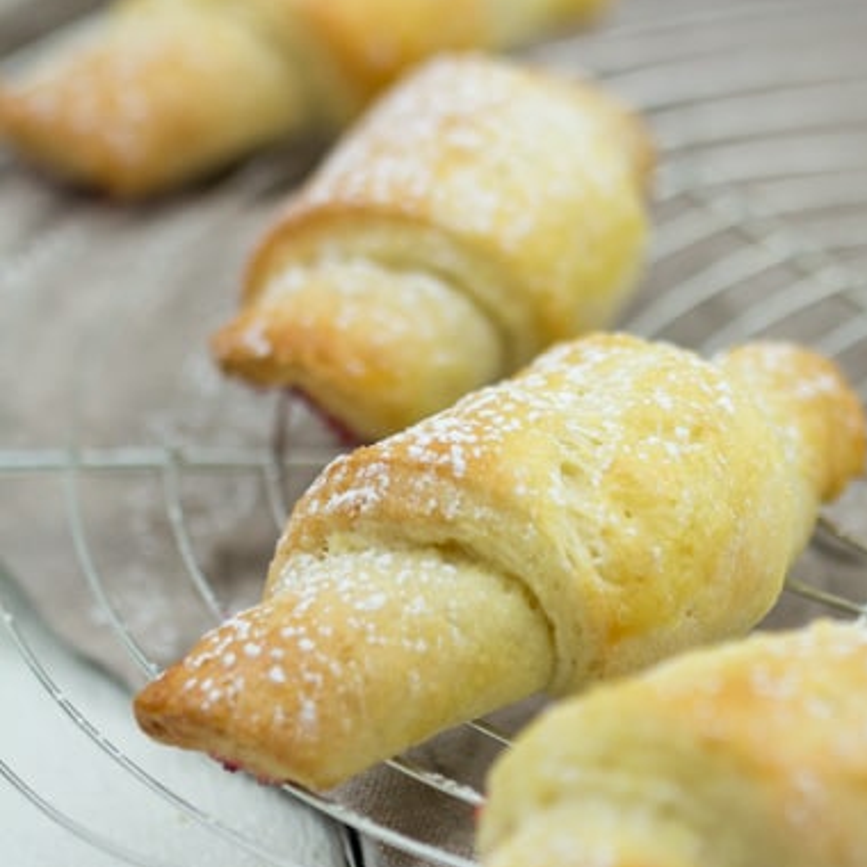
<question>The baked croissant at pixel column 519, row 553 is how far from the camera in centimeters? Just the number.</question>
<answer>38.7</answer>
<question>distance from the baked croissant at pixel column 519, row 553 to the spot at column 512, row 122 in centimeters? Just the number.</question>
<answer>10.6</answer>
<question>Let me check the distance from the spot at column 199, row 608 to the spot at column 592, row 208. Report lengths in centimeters. Just the number.</question>
<answer>8.4</answer>
<question>Which is further off, the spot at column 265, row 815 or the spot at column 592, row 208?</question>
<answer>spot at column 592, row 208</answer>
<question>What's the distance from my viewpoint to the spot at column 199, row 608 in centimeters? Just the number.</question>
<answer>44.1</answer>
